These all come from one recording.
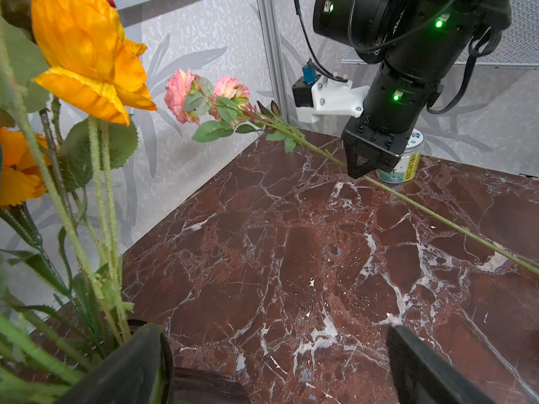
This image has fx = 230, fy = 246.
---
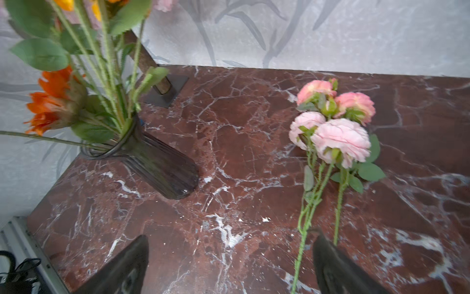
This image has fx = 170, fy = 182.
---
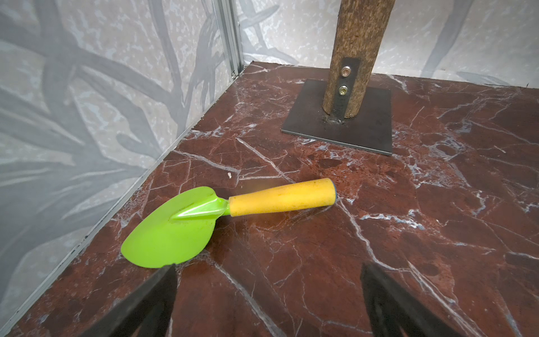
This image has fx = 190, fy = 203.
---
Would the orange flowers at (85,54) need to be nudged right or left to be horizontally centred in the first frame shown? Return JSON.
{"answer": "right"}

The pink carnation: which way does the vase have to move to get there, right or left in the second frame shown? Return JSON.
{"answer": "right"}

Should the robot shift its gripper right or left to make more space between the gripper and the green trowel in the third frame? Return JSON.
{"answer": "right"}

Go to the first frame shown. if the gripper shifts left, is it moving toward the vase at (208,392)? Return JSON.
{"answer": true}

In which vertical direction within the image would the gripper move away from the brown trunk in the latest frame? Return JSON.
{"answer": "down"}

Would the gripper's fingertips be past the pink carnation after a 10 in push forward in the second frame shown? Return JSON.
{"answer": true}

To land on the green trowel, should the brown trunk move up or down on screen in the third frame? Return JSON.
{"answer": "down"}

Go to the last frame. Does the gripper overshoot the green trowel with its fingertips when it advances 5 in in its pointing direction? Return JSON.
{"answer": true}

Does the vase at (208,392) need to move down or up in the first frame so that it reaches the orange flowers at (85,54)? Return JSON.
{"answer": "up"}

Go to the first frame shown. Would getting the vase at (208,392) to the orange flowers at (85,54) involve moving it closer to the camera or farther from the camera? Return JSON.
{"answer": "closer"}

